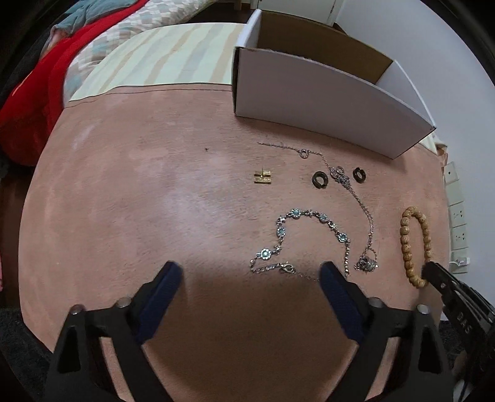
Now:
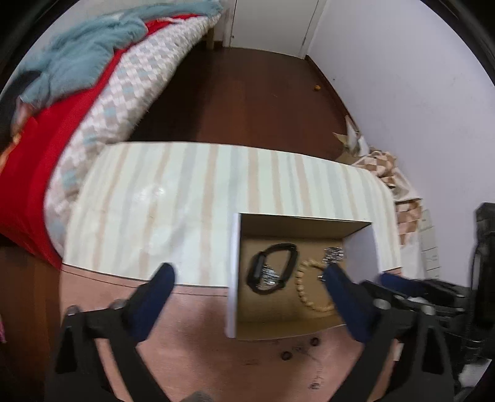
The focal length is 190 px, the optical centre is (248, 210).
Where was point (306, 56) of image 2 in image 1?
[334, 24]
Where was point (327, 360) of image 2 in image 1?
[381, 217]
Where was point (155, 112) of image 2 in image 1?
hidden
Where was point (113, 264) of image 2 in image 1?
[121, 82]
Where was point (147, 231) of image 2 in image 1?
[167, 56]
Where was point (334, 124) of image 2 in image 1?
hidden
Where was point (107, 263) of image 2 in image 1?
[115, 83]
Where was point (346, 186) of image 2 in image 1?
hidden
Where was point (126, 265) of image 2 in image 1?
[134, 78]
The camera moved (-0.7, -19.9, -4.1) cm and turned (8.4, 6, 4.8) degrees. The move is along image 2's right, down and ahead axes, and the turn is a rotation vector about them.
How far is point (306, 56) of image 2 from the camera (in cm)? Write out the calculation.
Same point in image 1: (334, 24)
Lens distortion: too large to triangulate
Depth by eye ~ 159.8 cm
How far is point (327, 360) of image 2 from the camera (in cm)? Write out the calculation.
Same point in image 1: (381, 217)
Lens distortion: too large to triangulate
Depth by eye ~ 19.3 cm
